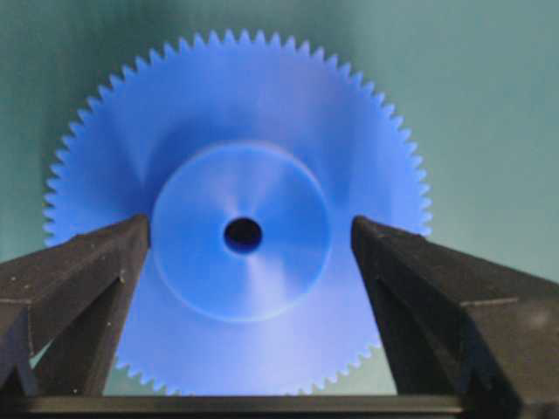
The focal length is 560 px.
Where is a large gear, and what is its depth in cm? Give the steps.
Position in the image: (244, 113)
Edges: (45, 212), (428, 212)
Span in pixels = 428 - 45 = 383 px
True span ~ 12.4 cm
Depth = focal length * true span / span in pixels = 560 * 12.4 / 383 = 18.1 cm
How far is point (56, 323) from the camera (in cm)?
10.2
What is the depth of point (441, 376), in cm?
12.5
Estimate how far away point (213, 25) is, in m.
0.19
